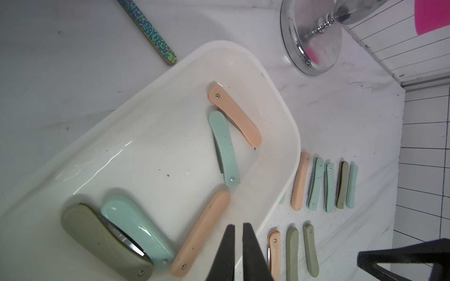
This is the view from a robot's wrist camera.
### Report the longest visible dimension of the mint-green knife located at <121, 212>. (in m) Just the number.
0.093

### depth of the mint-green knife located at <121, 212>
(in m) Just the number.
0.149

